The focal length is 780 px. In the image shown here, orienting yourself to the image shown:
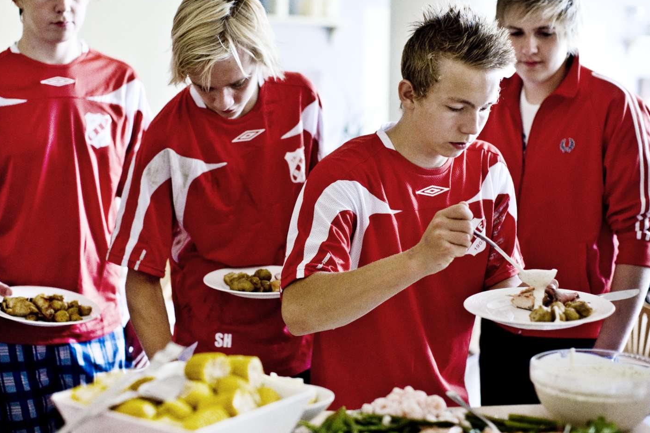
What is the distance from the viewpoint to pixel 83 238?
232cm

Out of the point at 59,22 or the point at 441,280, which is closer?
the point at 441,280

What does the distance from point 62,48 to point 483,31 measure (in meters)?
1.30

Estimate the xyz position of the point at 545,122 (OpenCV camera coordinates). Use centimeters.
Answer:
(61, -26, 217)

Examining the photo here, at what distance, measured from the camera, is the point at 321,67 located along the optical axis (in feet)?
20.0

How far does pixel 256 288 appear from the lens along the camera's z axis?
188cm

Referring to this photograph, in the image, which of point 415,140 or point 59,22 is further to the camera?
point 59,22

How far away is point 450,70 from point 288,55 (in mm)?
4373

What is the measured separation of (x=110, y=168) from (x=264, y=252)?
0.62 metres

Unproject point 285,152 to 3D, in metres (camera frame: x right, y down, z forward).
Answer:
(-0.10, -0.17, 2.04)

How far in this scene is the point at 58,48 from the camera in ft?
7.62

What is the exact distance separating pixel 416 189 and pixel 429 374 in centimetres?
41

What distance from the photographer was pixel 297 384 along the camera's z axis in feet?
4.02

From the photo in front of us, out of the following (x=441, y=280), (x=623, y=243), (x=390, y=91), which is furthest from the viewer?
(x=390, y=91)

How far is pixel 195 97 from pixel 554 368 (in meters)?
1.13

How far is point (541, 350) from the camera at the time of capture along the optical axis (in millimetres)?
2178

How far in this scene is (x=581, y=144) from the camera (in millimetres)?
2092

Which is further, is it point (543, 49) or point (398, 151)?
point (543, 49)

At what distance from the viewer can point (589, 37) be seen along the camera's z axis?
7577mm

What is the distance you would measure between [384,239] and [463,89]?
0.36 m

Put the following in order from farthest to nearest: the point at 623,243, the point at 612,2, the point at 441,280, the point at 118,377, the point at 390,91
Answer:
the point at 612,2
the point at 390,91
the point at 623,243
the point at 441,280
the point at 118,377

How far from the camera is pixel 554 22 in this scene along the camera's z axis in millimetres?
2074

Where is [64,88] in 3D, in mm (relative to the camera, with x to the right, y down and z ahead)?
(-766, -376, 2297)
